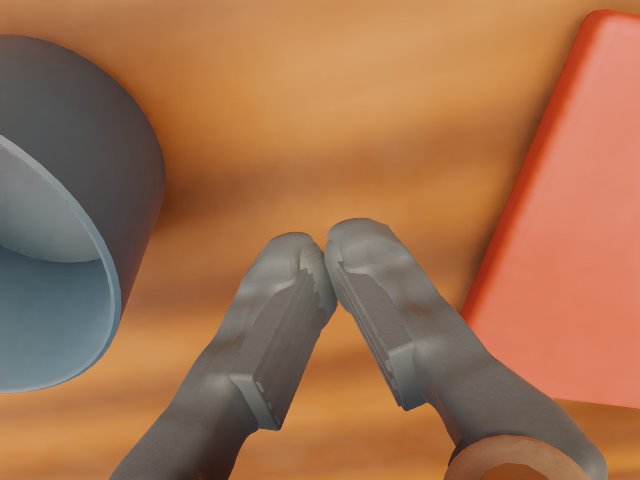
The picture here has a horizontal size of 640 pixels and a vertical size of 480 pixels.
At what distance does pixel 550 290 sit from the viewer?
158 millimetres

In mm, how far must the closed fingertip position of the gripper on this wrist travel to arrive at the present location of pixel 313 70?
52

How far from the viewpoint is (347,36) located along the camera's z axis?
0.425 ft

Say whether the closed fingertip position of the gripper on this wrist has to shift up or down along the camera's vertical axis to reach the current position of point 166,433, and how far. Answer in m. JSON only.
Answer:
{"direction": "down", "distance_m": 0.027}

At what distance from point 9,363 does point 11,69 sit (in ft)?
0.245

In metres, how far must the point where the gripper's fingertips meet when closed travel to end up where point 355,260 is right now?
0.020

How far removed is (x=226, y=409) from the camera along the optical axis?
8.8cm

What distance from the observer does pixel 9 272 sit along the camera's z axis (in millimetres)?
154

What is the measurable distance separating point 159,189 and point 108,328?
1.76 inches

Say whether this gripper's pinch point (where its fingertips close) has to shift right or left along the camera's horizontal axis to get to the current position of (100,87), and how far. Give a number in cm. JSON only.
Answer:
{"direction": "left", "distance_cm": 5.8}

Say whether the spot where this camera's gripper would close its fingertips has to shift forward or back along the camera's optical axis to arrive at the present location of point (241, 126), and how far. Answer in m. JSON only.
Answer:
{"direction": "forward", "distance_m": 0.021}

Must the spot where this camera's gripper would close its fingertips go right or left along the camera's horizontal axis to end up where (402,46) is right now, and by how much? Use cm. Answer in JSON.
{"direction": "right", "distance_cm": 1.9}

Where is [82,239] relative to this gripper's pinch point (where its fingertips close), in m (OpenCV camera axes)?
(-0.077, -0.005, 0.034)

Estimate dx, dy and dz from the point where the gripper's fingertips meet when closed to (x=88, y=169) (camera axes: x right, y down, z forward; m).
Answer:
(-0.050, -0.019, -0.020)

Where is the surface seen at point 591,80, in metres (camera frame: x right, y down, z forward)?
(0.065, -0.038, 0.122)

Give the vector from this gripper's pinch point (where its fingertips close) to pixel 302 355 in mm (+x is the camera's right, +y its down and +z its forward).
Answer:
(-6, 19, -18)

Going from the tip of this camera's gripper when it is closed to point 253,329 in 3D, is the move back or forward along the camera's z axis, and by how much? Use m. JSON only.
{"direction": "back", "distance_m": 0.026}

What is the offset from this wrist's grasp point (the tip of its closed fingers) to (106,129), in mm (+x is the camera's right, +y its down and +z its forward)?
(-52, -31, -6)

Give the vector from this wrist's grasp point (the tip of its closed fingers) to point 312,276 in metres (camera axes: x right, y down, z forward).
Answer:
(-0.004, 0.003, -0.013)

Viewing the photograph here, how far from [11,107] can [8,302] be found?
0.075 m
